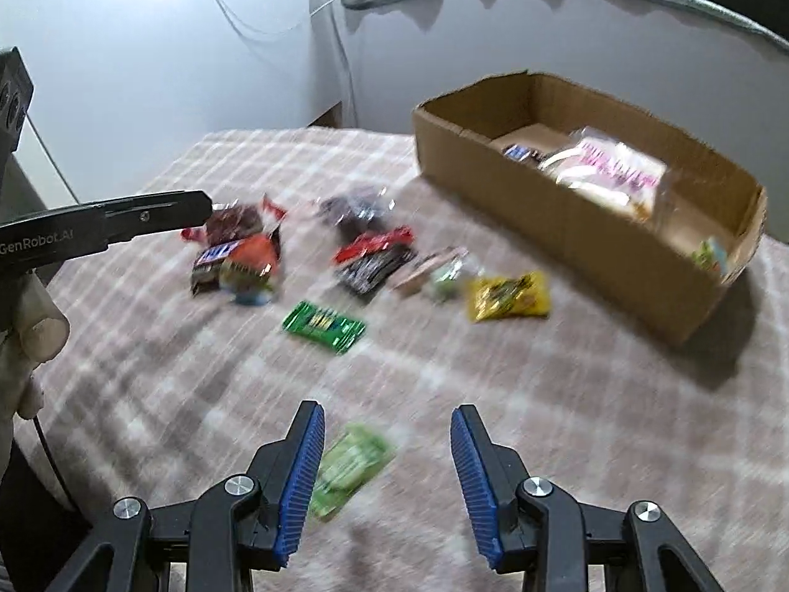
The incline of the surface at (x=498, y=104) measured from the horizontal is 79 deg.
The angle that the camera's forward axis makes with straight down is 41 deg.
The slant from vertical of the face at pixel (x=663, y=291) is 5 deg.
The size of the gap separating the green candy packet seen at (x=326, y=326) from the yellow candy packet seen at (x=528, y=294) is 61 millimeters.
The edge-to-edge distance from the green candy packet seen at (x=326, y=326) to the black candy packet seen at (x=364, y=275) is 18 millimeters.
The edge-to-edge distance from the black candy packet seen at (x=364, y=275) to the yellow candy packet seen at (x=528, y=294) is 47 millimeters.
